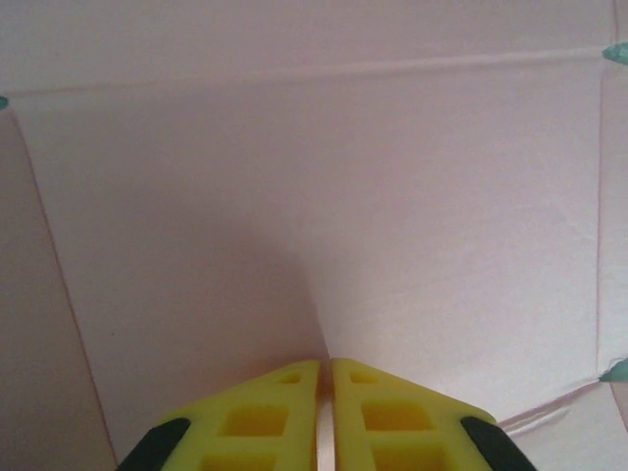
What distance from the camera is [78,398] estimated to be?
0.274 ft

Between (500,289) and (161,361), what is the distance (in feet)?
0.308

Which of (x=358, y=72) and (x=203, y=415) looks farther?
(x=358, y=72)

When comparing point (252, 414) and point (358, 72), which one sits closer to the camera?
point (252, 414)

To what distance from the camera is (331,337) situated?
9.9 cm

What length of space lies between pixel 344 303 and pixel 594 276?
8.6cm

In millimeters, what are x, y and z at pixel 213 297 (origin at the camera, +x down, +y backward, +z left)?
(14, -88, 24)

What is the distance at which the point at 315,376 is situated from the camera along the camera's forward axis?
0.078 metres

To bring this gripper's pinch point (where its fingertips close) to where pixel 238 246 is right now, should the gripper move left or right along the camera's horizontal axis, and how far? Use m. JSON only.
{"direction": "left", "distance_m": 0.020}

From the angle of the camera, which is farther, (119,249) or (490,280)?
(490,280)

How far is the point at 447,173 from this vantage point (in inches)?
4.02

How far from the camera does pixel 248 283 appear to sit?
0.090 metres

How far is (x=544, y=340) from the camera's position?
121 mm

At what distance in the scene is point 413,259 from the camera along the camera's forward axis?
0.103m

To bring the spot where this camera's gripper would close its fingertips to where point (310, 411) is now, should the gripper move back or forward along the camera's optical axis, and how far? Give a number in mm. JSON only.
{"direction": "back", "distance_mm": 26}

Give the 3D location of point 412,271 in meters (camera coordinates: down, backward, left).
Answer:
(0.009, -0.103, -0.025)

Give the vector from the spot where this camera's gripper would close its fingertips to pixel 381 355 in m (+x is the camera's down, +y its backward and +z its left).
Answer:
(-0.003, -0.011, -0.016)

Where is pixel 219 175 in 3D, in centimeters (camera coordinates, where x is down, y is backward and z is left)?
(-1.3, -8.5, 2.2)

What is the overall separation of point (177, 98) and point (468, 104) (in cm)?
7.3

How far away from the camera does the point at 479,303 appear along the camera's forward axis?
11.1 centimetres

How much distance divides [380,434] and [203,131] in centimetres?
6.6

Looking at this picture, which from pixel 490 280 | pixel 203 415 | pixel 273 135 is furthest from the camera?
pixel 490 280

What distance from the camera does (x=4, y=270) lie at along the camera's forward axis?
0.241ft

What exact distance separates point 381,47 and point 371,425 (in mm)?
83

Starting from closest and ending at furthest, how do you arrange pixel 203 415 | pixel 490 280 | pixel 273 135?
pixel 203 415, pixel 273 135, pixel 490 280

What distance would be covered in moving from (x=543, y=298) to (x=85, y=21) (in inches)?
5.40

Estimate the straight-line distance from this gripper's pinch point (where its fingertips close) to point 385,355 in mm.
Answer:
20
